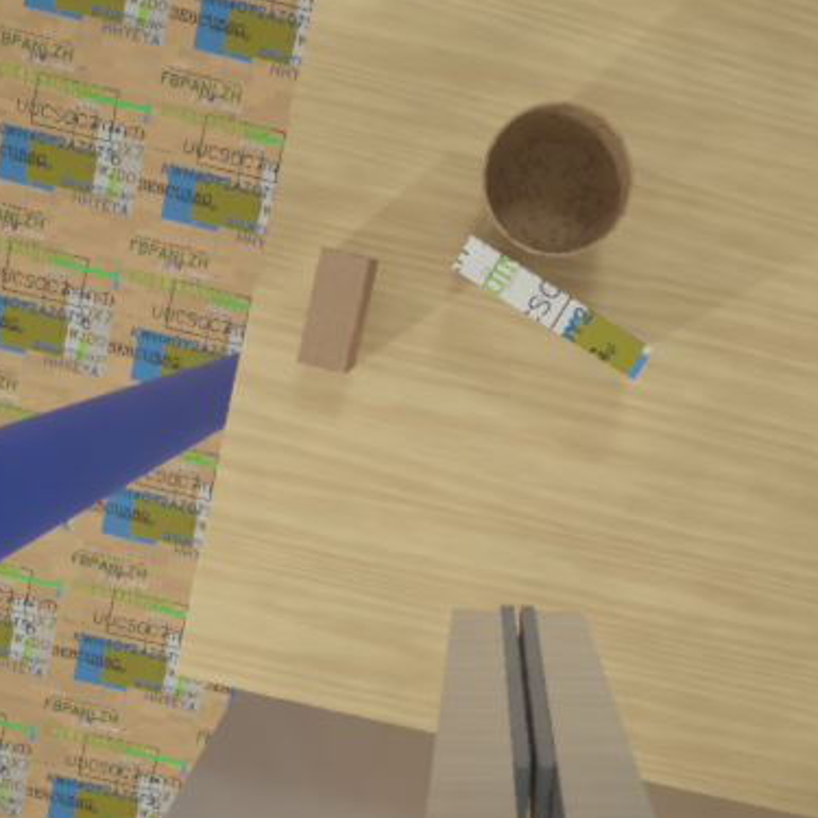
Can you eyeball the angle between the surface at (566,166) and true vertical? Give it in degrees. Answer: 90
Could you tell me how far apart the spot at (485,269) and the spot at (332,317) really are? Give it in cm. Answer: 9.2
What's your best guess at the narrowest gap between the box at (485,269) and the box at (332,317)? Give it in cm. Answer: 4.5
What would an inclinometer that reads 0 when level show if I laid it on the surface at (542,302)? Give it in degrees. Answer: 0
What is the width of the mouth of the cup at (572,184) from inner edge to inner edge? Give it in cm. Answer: 7.2
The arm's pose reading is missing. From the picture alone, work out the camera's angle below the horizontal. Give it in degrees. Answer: 80
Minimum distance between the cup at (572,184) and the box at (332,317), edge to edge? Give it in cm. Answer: 6.8
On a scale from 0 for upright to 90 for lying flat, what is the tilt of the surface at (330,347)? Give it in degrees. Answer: 90
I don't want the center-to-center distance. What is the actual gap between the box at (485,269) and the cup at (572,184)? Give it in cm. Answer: 0.8
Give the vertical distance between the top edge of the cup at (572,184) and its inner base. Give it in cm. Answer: 6.9
